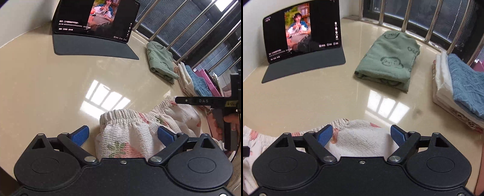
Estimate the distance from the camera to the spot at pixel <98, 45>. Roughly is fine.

It's about 30 cm away.

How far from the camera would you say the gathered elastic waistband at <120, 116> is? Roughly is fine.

Around 16 cm.

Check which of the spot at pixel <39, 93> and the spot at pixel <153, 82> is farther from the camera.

The spot at pixel <153, 82>.

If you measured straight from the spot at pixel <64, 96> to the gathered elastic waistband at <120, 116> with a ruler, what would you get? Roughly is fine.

~10 cm

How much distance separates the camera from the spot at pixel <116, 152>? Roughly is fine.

13 cm from the camera.

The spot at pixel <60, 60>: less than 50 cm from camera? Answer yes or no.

Yes

